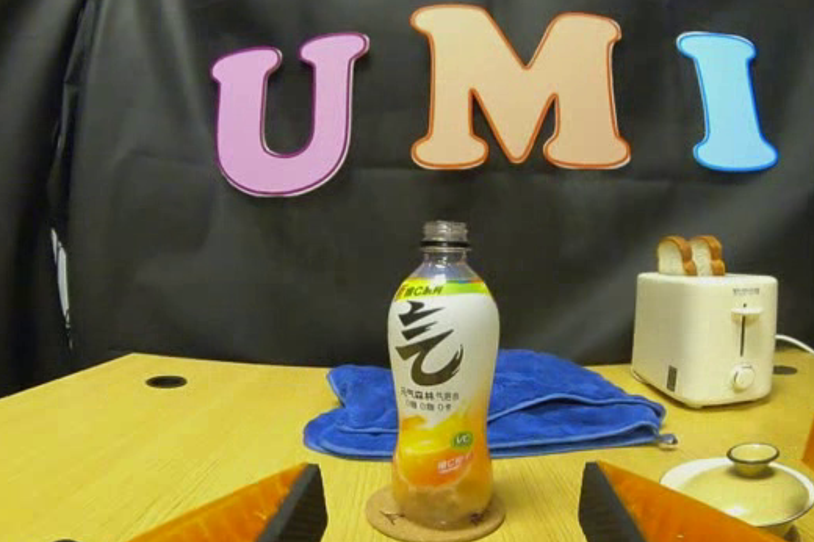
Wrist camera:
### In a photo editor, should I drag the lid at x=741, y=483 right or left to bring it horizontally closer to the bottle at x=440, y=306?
Left.

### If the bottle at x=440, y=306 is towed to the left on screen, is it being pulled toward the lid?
No.

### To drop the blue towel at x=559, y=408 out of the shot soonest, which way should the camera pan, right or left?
Left.

